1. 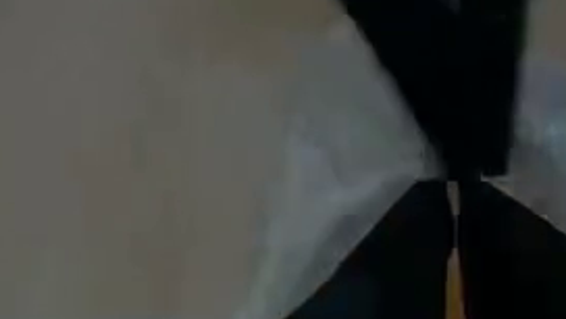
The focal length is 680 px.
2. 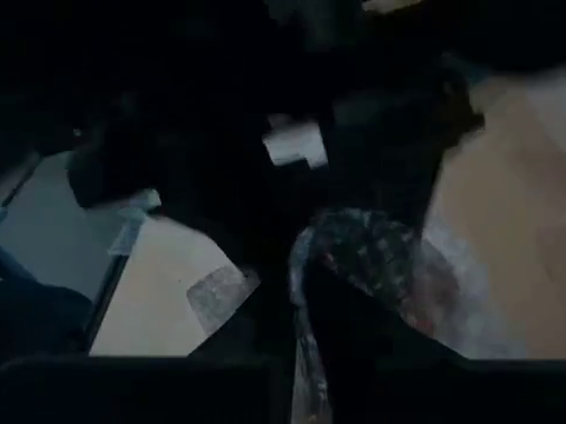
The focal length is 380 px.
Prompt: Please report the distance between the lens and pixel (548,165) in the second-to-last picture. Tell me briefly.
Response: Roughly 20.7 cm.

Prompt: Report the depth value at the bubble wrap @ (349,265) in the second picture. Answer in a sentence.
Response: It's 10.5 cm away.

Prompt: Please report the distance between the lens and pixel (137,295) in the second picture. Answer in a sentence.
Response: The camera is 33.7 cm from pixel (137,295) in the second picture.

